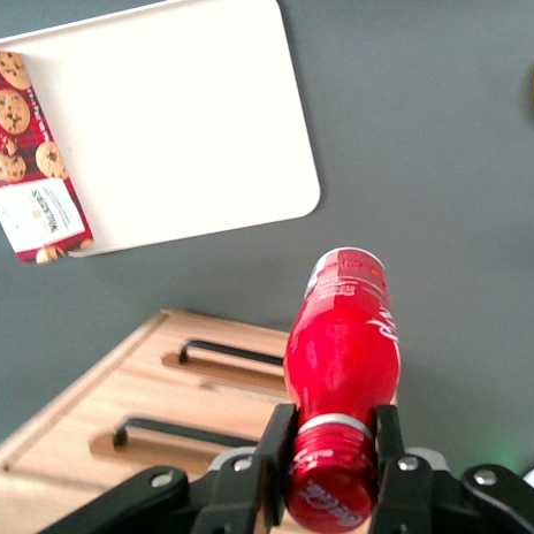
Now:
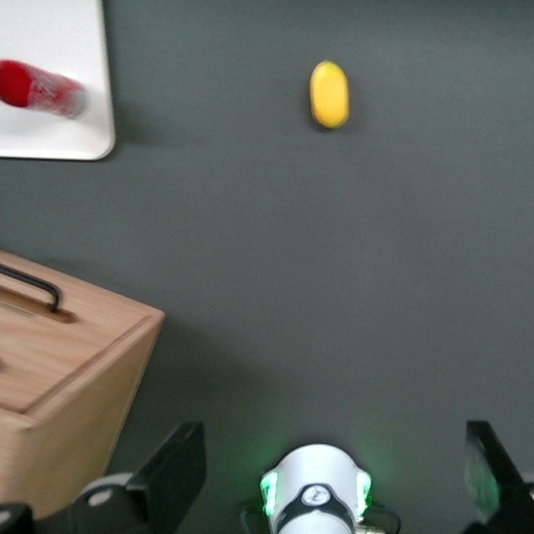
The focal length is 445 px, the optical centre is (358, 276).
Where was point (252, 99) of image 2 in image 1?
[464, 110]
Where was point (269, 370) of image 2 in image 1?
[507, 397]
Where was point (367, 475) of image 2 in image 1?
out of view
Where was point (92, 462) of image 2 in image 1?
hidden
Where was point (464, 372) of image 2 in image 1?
out of view
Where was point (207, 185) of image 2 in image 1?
[423, 218]
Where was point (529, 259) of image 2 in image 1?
out of view
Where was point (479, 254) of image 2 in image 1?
out of view
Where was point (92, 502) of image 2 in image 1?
on the gripper
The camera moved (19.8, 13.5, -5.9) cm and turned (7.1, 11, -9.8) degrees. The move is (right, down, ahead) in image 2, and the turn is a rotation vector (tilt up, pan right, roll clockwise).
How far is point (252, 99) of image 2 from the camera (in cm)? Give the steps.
In image 1: (464, 110)
Lens distortion: small
Without the rotation = (464, 110) rotated by (-7.1, -11, 9.8) degrees = (395, 186)
Shift in x = 395 - 252 = 143 px
Pixels from centre = 395 - 358 = 37 px
Depth = (focal length × move right - pixels from centre × move ahead) / shift = (445 × 19.8 - 37 × (-5.9)) / 143 = (8811 - (-218.3)) / 143 = 9029.3 / 143 = 63.1 cm
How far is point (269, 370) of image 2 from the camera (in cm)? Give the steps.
In image 1: (507, 397)
Lens distortion: small
Without the rotation = (507, 397) rotated by (-7.1, -11, 9.8) degrees = (394, 469)
Shift in x = 394 - 269 = 125 px
Pixels from centre = 394 - 358 = 36 px
Depth = (focal length × move right - pixels from centre × move ahead) / shift = (445 × 19.8 - 36 × (-5.9)) / 125 = (8811 - (-212.4)) / 125 = 9023.4 / 125 = 72.2 cm
